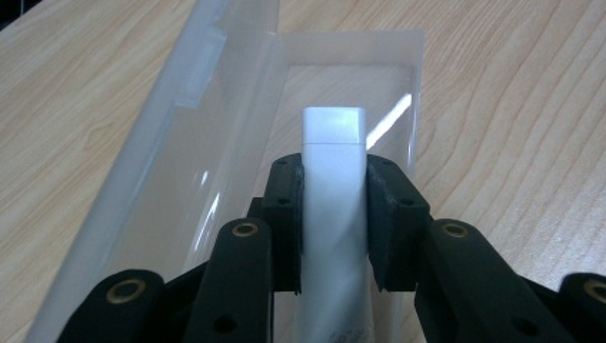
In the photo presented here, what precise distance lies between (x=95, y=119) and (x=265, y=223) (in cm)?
17.1

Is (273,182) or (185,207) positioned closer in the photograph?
(273,182)

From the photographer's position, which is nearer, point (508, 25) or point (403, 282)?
point (403, 282)

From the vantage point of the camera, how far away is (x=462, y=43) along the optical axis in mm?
153

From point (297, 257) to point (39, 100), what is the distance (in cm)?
23.2

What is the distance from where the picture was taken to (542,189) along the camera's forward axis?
116 millimetres

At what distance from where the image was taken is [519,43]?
14.6cm

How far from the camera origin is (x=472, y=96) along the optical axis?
139 millimetres

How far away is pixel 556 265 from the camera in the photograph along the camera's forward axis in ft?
0.345

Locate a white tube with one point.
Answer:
(333, 177)

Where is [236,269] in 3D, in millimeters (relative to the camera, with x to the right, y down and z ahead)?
(-13, 19, 61)

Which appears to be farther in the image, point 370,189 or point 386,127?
point 386,127

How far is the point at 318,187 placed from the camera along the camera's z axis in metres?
0.094

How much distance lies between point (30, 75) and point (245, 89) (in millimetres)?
185

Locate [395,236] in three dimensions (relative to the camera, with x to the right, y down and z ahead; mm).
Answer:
(22, 16, 75)

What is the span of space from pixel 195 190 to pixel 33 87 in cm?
17.1

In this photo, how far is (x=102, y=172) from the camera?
17.0cm

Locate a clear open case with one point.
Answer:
(215,143)

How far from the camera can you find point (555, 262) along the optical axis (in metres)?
0.106
